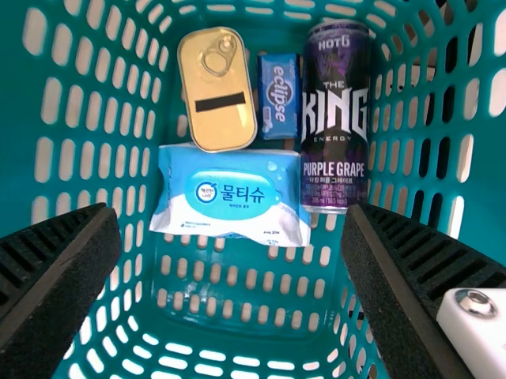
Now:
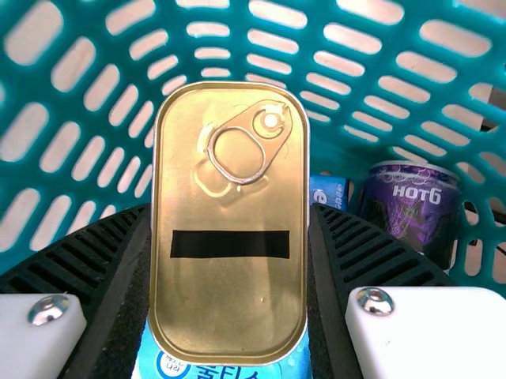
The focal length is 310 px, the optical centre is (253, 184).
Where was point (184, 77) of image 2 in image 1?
[162, 7]
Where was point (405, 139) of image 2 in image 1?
[326, 8]
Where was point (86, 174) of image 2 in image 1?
[122, 81]
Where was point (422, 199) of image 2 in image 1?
[337, 45]
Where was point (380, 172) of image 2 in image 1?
[310, 37]
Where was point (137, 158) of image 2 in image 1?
[148, 71]
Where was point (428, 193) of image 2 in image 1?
[340, 40]
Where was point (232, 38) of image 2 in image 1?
out of view
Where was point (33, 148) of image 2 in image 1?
[94, 63]
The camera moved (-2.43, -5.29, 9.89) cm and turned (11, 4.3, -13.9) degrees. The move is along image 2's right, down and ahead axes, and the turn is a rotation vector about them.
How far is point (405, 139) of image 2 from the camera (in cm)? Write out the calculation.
Match in image 1: (326, 8)
Lens distortion: small
With the camera's turn undone = (326, 8) rotated by (-11, -4.3, 13.9) degrees = (327, 99)
Disparity in x = 327 - 405 = -78 px
Pixels from centre = 327 - 253 = 74 px
Depth = (focal length * move right - pixels from centre * move ahead) / disparity = (310 * (-2.43) - 74 * 9.89) / (-78) = (-753.3 - 731.86) / (-78) = -1485.16 / (-78) = 19.0 cm
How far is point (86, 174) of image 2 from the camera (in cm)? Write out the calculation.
Match in image 1: (122, 81)
Lens distortion: small
With the camera's turn undone = (122, 81) rotated by (-11, -4.3, 13.9) degrees = (123, 111)
Disparity in y = 111 - 174 = -63 px
Pixels from centre = 111 - 184 = -73 px
Depth = (focal length * move down - pixels from centre * move ahead) / disparity = (310 * (-5.29) - (-73) * 9.89) / (-63) = (-1639.9 - (-721.97)) / (-63) = -917.93 / (-63) = 14.6 cm
